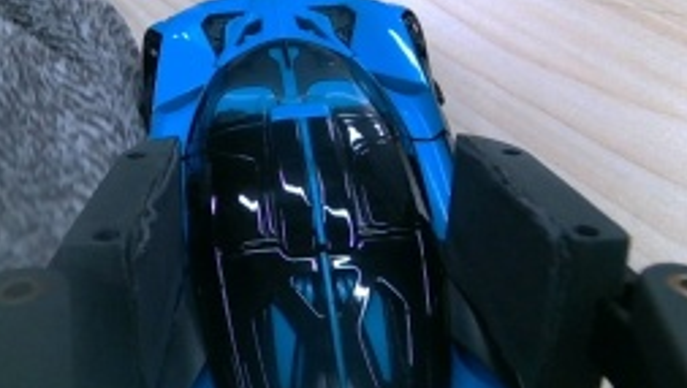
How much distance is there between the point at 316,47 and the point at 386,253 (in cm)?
5.7

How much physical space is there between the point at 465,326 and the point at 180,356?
0.039m

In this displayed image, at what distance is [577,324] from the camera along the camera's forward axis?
0.073 meters

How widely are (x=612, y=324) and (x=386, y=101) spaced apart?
2.08 inches

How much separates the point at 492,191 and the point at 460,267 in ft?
0.047

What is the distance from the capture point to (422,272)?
0.085 metres

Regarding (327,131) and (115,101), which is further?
(115,101)

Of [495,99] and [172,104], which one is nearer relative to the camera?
[172,104]

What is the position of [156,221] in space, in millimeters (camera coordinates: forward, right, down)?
(74, -24, 4)

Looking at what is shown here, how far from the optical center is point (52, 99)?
0.386 feet

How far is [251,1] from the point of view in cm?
14.6

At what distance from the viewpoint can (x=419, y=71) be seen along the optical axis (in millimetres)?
118

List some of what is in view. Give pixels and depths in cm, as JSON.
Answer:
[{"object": "blue toy car", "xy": [308, 231], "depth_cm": 8.4}]

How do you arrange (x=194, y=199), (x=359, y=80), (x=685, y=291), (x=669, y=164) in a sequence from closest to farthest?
(x=685, y=291)
(x=194, y=199)
(x=359, y=80)
(x=669, y=164)

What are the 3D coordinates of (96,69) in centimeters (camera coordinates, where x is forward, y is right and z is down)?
(12.6, -5.6, -2.8)

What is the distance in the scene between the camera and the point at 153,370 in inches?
2.88

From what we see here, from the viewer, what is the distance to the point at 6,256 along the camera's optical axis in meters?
0.101

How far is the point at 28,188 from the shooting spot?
10.9 centimetres
